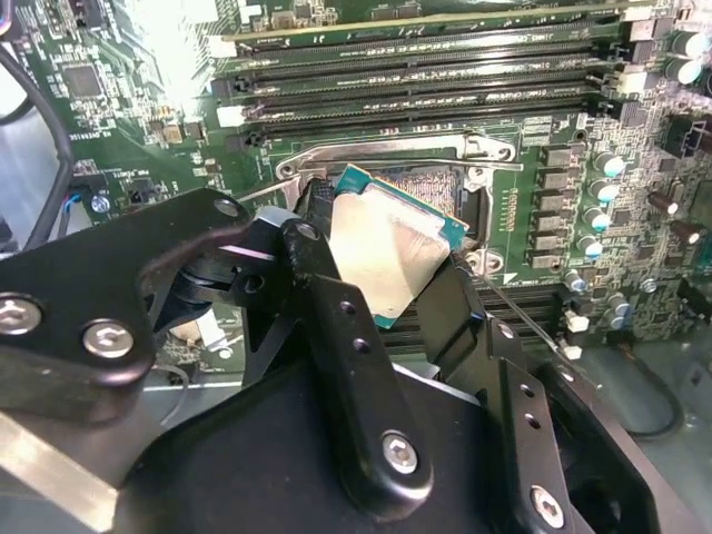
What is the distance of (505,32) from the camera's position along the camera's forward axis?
162mm

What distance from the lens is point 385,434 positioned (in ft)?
0.207

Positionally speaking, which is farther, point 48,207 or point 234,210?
point 48,207

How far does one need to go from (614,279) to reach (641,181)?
0.176 ft

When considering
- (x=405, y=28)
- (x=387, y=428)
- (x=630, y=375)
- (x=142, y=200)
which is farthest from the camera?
(x=630, y=375)

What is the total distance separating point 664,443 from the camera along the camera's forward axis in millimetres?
200

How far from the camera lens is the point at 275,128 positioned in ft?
0.589

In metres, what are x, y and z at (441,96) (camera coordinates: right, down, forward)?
(0.034, -0.067, 0.174)

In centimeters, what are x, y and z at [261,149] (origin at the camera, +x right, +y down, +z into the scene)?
(-3.9, -4.9, 18.8)

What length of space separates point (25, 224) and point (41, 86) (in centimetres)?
8.1

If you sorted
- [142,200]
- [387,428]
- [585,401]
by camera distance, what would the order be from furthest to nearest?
[142,200]
[585,401]
[387,428]

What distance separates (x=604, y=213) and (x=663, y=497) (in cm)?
15.0

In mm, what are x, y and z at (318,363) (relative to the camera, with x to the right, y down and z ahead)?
(-6, 17, 77)

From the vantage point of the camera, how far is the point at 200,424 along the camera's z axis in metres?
0.060

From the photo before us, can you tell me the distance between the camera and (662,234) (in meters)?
0.210

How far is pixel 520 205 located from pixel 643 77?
67mm

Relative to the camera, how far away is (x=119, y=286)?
69mm

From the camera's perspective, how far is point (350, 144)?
7.27 inches

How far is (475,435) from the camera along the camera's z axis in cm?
8.3

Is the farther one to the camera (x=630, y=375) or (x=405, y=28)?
(x=630, y=375)

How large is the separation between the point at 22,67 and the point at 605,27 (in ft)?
0.712

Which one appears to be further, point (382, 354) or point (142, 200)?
point (142, 200)

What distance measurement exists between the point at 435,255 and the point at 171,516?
11.2 centimetres
